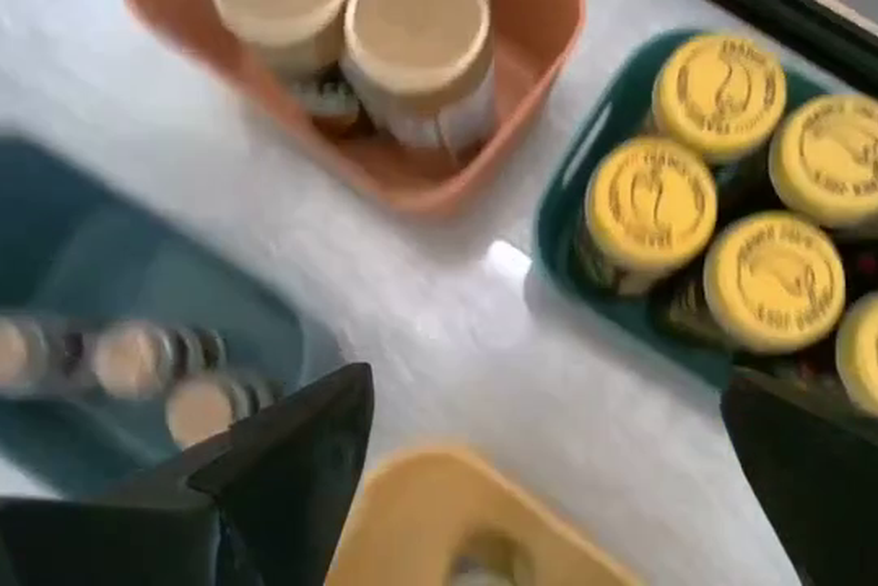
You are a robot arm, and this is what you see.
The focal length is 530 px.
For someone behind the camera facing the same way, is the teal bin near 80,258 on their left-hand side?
yes
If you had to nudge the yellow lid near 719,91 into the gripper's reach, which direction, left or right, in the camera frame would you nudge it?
left
